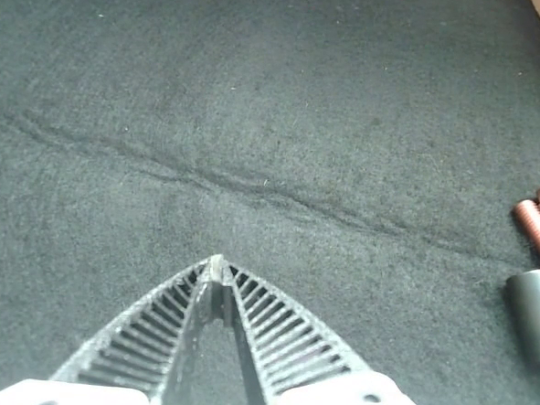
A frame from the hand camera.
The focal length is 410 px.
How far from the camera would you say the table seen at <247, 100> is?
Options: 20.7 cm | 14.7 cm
20.7 cm
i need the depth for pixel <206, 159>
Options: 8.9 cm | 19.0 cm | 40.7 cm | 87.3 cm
19.0 cm
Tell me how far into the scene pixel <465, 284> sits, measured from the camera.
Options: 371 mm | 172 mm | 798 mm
172 mm
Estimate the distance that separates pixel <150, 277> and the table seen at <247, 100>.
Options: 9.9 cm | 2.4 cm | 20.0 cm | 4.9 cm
9.9 cm
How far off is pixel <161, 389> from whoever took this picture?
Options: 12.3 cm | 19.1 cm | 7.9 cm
7.9 cm
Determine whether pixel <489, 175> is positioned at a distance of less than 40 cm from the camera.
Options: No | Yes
Yes
